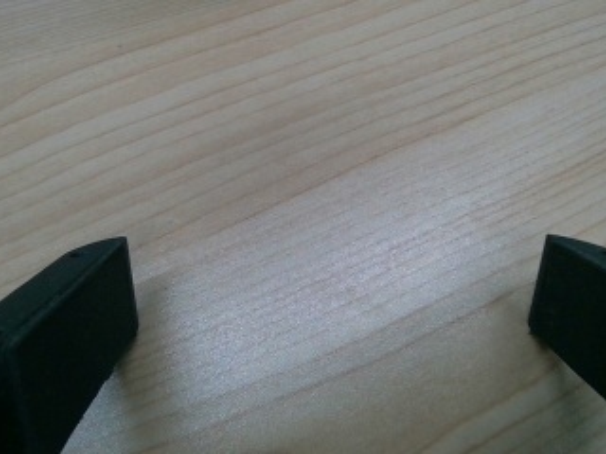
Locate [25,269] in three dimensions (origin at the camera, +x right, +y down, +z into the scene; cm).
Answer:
(-8.4, 1.3, 12.1)

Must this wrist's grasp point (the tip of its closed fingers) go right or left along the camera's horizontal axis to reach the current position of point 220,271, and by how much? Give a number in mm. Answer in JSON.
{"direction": "left", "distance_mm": 30}

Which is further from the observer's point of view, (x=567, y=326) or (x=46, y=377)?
(x=567, y=326)

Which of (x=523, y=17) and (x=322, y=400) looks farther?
(x=523, y=17)

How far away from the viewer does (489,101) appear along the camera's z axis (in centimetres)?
15.2

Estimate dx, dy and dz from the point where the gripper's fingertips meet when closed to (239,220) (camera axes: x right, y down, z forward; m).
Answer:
(-0.025, -0.010, 0.015)

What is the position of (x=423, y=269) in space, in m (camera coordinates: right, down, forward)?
(0.035, 0.013, 0.123)

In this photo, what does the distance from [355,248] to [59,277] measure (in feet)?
0.262

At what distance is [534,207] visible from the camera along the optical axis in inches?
5.24

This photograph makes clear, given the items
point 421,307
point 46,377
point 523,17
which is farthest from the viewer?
point 523,17

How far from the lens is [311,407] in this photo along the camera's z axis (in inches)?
4.18

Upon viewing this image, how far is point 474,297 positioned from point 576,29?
0.128 m

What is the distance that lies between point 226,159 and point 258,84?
0.117 feet

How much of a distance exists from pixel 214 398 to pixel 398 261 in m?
0.064

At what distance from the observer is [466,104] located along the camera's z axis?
0.151 metres

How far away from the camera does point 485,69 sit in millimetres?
159

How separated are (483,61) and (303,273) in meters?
0.112

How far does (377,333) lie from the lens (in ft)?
0.375

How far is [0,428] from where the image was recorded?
5.9cm

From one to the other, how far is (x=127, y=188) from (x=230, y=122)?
0.042 meters

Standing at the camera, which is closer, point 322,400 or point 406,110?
point 322,400

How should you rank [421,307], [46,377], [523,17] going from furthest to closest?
1. [523,17]
2. [421,307]
3. [46,377]

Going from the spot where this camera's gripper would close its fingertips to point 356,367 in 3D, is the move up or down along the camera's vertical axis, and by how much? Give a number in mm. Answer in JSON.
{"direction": "down", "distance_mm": 30}

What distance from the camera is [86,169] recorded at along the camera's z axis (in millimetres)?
137

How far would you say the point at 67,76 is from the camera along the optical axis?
0.512 ft

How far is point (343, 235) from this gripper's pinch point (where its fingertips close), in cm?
1.6

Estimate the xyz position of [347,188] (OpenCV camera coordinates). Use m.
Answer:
(0.014, -0.013, 0.134)
